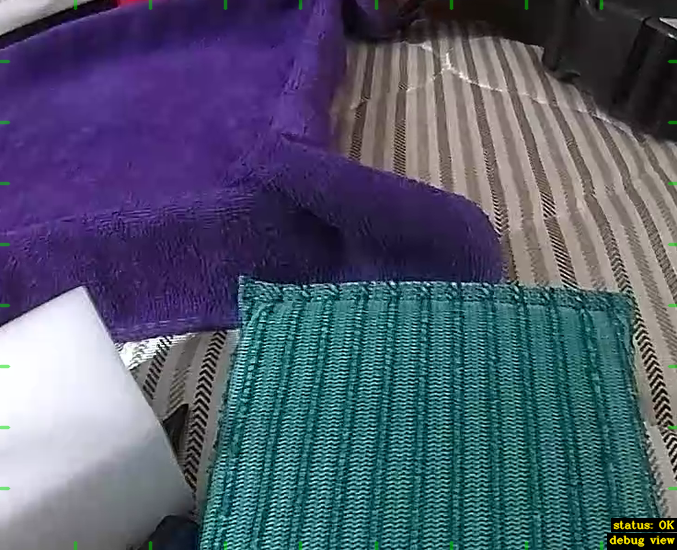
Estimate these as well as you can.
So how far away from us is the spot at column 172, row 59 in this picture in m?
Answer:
0.282
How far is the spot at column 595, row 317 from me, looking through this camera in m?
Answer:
0.116
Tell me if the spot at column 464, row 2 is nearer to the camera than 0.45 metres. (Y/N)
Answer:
Y
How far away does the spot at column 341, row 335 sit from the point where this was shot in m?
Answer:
0.121
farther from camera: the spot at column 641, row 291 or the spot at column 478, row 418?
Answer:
spot at column 641, row 291
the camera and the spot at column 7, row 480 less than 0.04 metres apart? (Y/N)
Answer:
N
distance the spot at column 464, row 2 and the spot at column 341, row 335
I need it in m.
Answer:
0.229
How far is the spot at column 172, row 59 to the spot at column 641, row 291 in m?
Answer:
0.255
